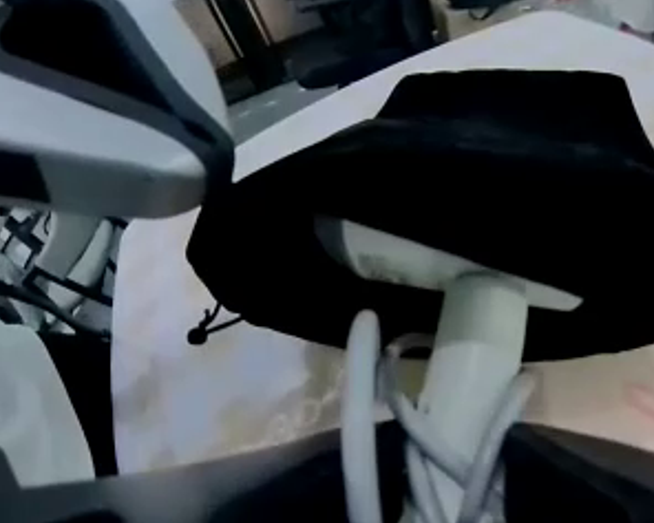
From the viewpoint, the spot at [520, 62] is farther than the spot at [180, 442] by approximately 0.084 meters.
Weighing the spot at [199, 398] against the spot at [577, 424] for camera distance, the nearer is the spot at [577, 424].
The distance from the camera to the spot at [306, 367] is 0.211 meters.
